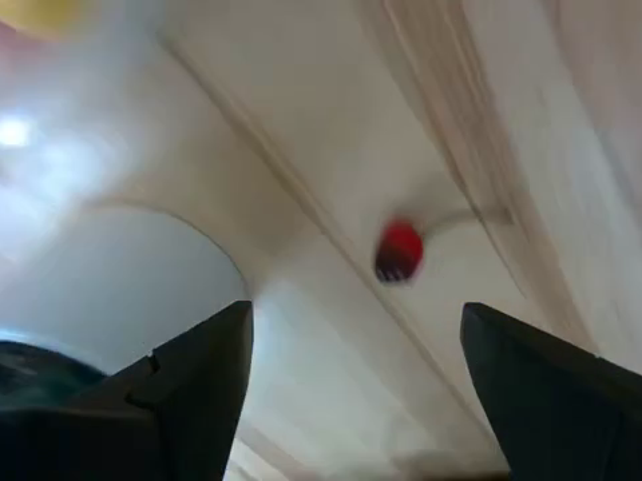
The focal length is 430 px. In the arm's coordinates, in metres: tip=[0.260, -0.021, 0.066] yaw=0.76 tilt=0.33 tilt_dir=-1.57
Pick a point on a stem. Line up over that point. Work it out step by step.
Stem: at (399, 250)
Where the gripper would land: (391, 181)
Offset right in the picture ≈ 0.007 m
Offset up in the picture ≈ -0.026 m
Picture right, in the arm's axes = (cos(yaw), sin(yaw)) = (cos(0.76), sin(0.76)) = (0.725, 0.689)
Picture up, in the arm's axes = (-sin(yaw), cos(yaw)) = (-0.689, 0.725)
Move = offset right · picture right + offset up · picture up = 0.007 · (0.725, 0.689) + (-0.026) · (-0.689, 0.725) = (0.023, -0.014) m
New position = tip + move = (0.260, -0.021) + (0.023, -0.014) = (0.283, -0.035) m
Distance to move = √(0.023² + (-0.014)²) = 0.027 m
Already lined up (within 0.02 m)? 0.027 ≥ 0.02, so no
